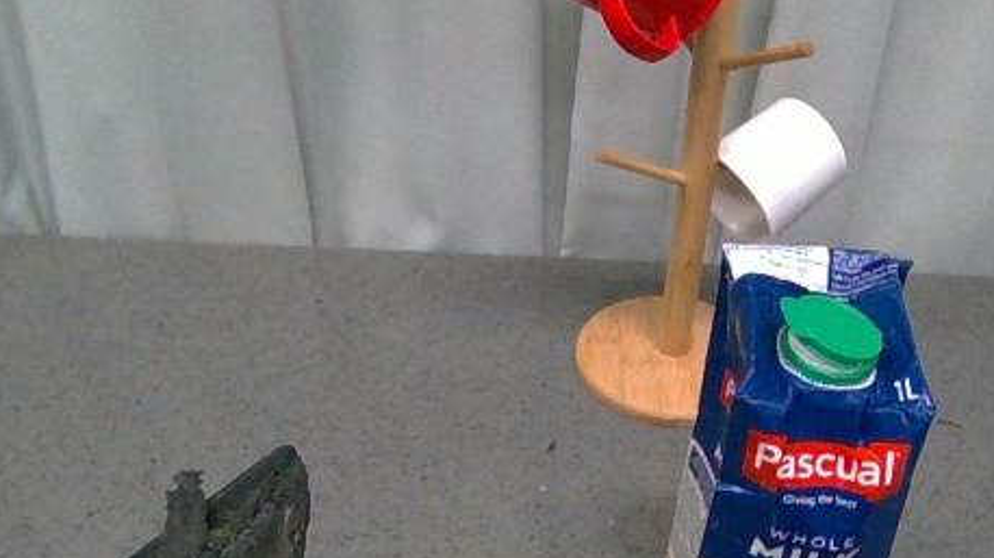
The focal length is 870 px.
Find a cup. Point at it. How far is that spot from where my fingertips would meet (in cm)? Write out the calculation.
Where the fingertips would meet: at (670, 480), depth: about 10.2 cm
Cup: at (780, 161), depth: about 50.4 cm
Ahead = object depth - fingertip depth = 50.4 - 10.2 = 40.2 cm
Right of the fingertips: about 10.5 cm
Down from the fingertips: about -11.2 cm
Straight-line distance = sqrt(ahead^2 + right^2 + down^2) = sqrt(40.2^2 + 10.5^2 + (-11.2)^2) = 43.0 cm
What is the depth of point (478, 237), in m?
0.693
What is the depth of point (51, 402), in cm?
52.5
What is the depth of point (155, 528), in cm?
44.7
